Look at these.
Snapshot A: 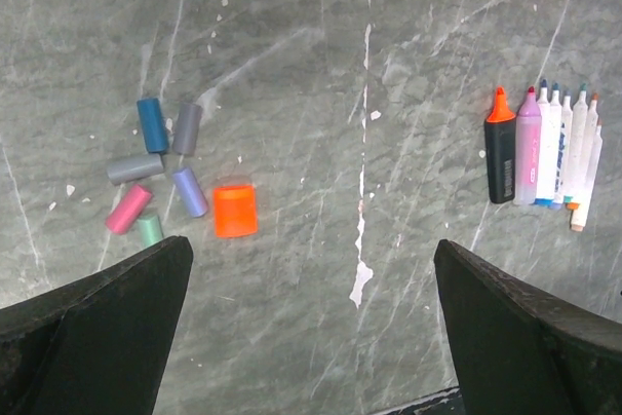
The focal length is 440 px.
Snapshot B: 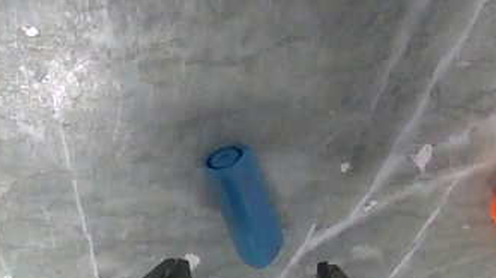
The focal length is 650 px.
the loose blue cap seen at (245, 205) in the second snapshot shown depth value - 6.2 inches
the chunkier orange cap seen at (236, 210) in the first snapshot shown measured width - 1.1 inches
